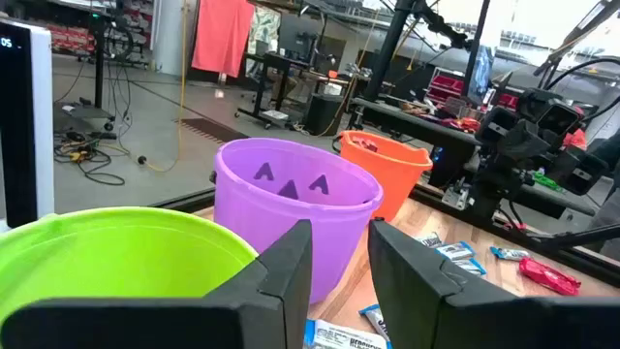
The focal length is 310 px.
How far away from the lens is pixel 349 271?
411mm

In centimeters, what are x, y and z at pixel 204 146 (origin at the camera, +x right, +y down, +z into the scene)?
(-107.2, -30.4, 311.5)

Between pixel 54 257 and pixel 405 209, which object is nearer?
pixel 54 257

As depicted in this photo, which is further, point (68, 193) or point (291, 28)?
point (291, 28)

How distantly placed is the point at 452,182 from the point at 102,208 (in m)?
1.03

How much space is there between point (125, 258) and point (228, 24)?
5608 mm

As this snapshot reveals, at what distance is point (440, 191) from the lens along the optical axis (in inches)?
31.93

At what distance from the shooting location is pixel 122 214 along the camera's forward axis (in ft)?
0.68

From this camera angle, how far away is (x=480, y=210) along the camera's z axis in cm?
68.5

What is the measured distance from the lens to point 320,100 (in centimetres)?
450.0

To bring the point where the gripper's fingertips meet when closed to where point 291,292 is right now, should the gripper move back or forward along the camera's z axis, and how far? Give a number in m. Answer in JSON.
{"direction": "back", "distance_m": 0.046}

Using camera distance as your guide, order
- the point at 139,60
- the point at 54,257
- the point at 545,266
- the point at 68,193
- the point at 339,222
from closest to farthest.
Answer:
the point at 54,257, the point at 339,222, the point at 545,266, the point at 68,193, the point at 139,60

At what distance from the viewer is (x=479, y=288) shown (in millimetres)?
61

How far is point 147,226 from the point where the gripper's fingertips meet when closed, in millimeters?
165

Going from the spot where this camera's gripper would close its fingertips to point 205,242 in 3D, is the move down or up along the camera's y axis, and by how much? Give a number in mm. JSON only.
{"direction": "down", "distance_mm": 27}

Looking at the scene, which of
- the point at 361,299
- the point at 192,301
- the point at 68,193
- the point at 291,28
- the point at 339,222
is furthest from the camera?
the point at 291,28

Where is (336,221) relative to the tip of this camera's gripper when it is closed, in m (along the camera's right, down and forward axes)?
(0.010, 0.017, 0.149)

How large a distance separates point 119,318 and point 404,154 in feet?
1.98

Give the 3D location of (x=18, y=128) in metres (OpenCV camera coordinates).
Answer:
(-1.175, -0.196, 1.242)

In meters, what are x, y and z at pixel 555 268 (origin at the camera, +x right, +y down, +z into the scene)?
(0.462, 0.172, 0.591)

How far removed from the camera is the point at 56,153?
2.21 meters

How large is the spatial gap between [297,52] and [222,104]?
65.02 inches

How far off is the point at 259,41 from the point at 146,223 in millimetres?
5257

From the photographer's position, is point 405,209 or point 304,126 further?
point 304,126

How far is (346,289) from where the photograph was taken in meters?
0.38

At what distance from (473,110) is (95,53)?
3052 mm

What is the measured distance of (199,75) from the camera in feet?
18.46
